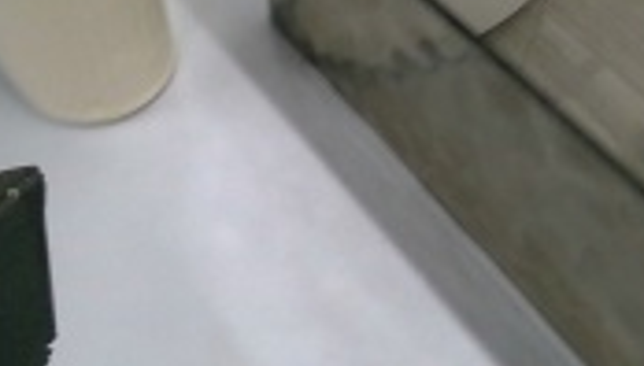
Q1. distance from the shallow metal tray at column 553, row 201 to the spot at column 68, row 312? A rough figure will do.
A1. approx. 14 cm

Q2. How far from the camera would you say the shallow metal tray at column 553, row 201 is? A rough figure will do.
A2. approx. 20 cm

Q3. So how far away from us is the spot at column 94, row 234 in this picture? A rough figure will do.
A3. approx. 25 cm

